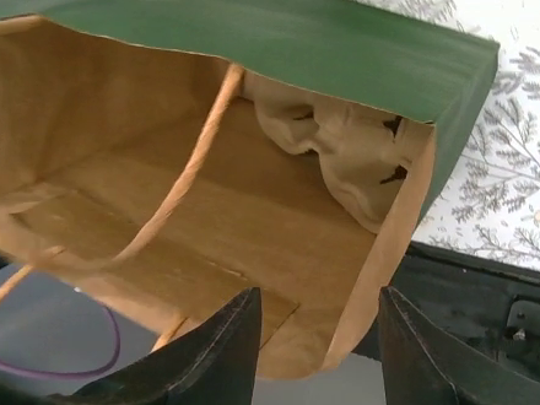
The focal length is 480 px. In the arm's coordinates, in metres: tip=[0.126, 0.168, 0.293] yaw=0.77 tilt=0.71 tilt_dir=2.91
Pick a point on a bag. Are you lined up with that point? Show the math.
Bag: at (92, 82)
Where the gripper would land if it went straight down: (468, 172)
Error right in the picture ≈ -0.189 m
Error up in the picture ≈ 0.068 m
Picture right, in the arm's axes = (cos(yaw), sin(yaw)) = (cos(0.77), sin(0.77)) = (0.718, 0.696)
Picture up, in the arm's axes = (-sin(yaw), cos(yaw)) = (-0.696, 0.718)
Move = error right × picture right + error up × picture up = -0.189 × (0.718, 0.696) + 0.068 × (-0.696, 0.718) = (-0.183, -0.083) m
Goal = tip + move = (0.126, 0.168) + (-0.183, -0.083) = (-0.057, 0.085) m
Length of the move = √((-0.183)² + (-0.083)²) = 0.201 m
Lined up (within 0.02 m)? 0.201 ≥ 0.02, so no
